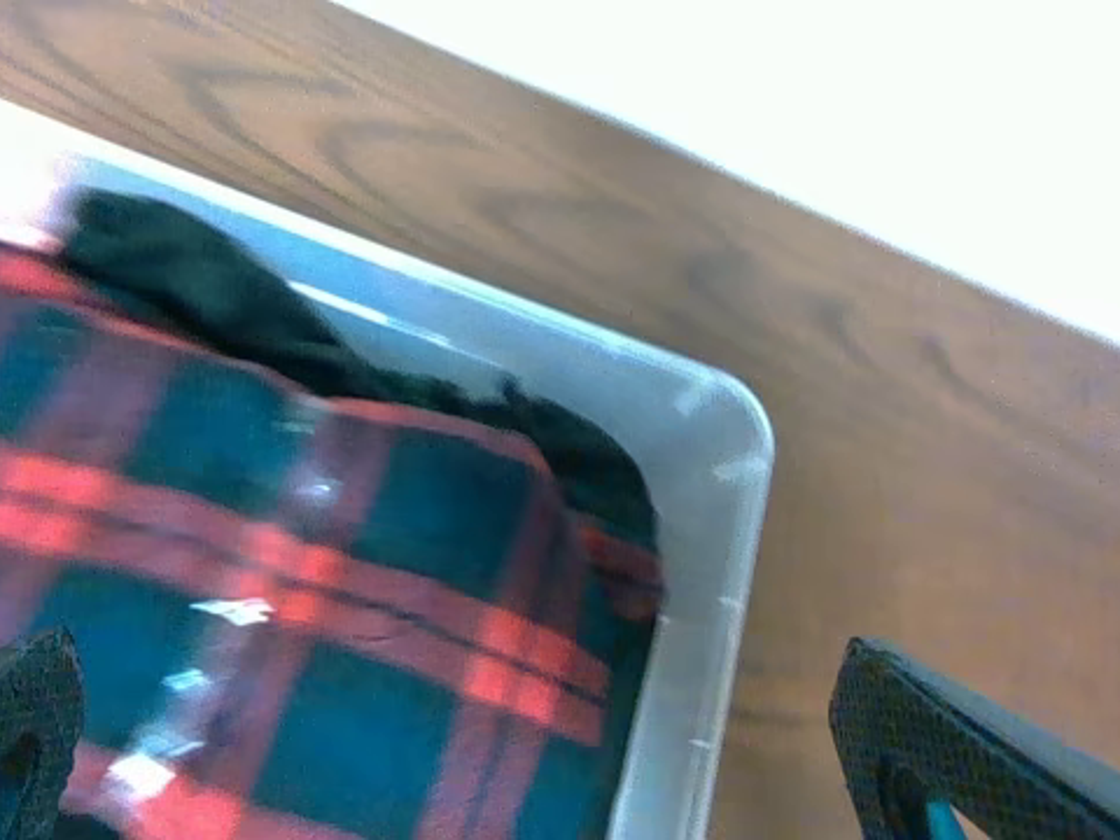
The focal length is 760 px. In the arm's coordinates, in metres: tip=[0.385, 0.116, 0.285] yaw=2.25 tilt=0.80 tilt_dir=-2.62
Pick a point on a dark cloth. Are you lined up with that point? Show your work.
Dark cloth: at (187, 281)
Where the gripper would land, going straight down: (381, 700)
Gap right in the picture ~ -0.080 m
Gap up in the picture ~ 0.152 m
Picture right, in the arm's axes = (cos(yaw), sin(yaw)) = (cos(2.25), sin(2.25)) = (-0.628, 0.778)
Picture up, in the arm's axes = (-sin(yaw), cos(yaw)) = (-0.778, -0.628)
Move = gap right * picture right + gap up * picture up = -0.080 * (-0.628, 0.778) + 0.152 * (-0.778, -0.628) = (-0.068, -0.158) m
Target = tip + move = (0.385, 0.116) + (-0.068, -0.158) = (0.317, -0.042) m
Length of the move = sqrt((-0.068)**2 + (-0.158)**2) = 0.172 m
Lined up (within 0.02 m)? 0.172 >= 0.02, so no
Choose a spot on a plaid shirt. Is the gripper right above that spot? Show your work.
Plaid shirt: at (73, 474)
Where the gripper would land, going straight down: (381, 700)
Gap right in the picture ~ -0.096 m
Gap up in the picture ~ 0.062 m
Picture right, in the arm's axes = (cos(yaw), sin(yaw)) = (cos(2.25), sin(2.25)) = (-0.628, 0.778)
Picture up, in the arm's axes = (-sin(yaw), cos(yaw)) = (-0.778, -0.628)
Move = gap right * picture right + gap up * picture up = -0.096 * (-0.628, 0.778) + 0.062 * (-0.778, -0.628) = (0.012, -0.114) m
Target = tip + move = (0.385, 0.116) + (0.012, -0.114) = (0.397, 0.002) m
Length of the move = sqrt(0.012**2 + (-0.114)**2) = 0.115 m
Lined up (within 0.02 m)? 0.115 >= 0.02, so no
